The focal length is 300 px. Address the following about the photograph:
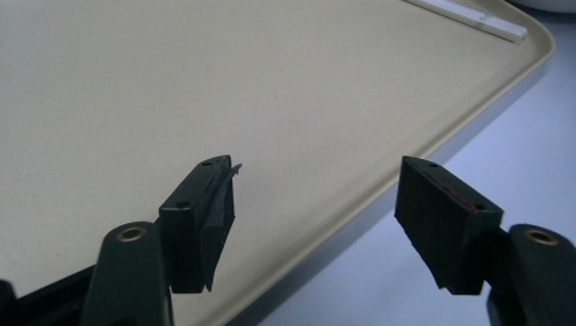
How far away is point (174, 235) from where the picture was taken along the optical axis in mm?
74

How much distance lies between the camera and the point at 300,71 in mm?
271

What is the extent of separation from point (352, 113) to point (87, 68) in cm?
22.8

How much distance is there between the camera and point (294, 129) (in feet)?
0.79

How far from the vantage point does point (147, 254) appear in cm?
6.5

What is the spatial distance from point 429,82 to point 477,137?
0.214ft

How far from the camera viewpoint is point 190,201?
0.252 feet

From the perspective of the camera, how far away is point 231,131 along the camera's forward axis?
235mm

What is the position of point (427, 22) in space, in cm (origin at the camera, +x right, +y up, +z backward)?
(14.5, 14.4, -30.1)

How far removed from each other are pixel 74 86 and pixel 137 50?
0.06 metres

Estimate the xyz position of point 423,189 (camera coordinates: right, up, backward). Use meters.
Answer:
(0.042, -0.008, -0.090)

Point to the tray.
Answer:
(423, 143)

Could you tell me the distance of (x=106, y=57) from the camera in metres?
0.25

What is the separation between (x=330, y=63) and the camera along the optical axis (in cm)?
27.5

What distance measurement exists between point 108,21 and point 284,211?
252 millimetres
